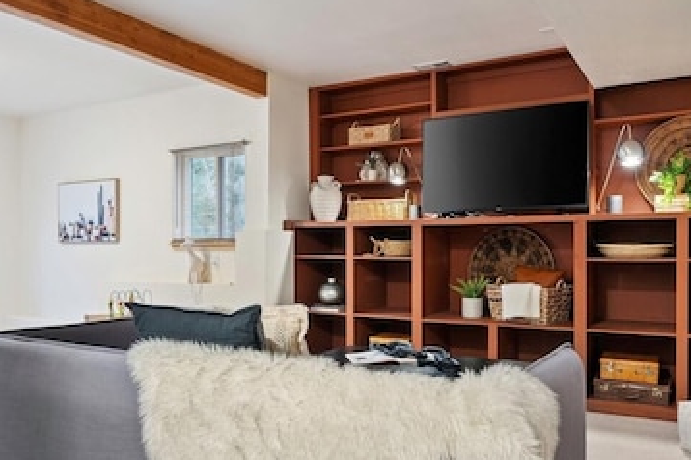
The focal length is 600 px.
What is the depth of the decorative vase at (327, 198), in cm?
479.7
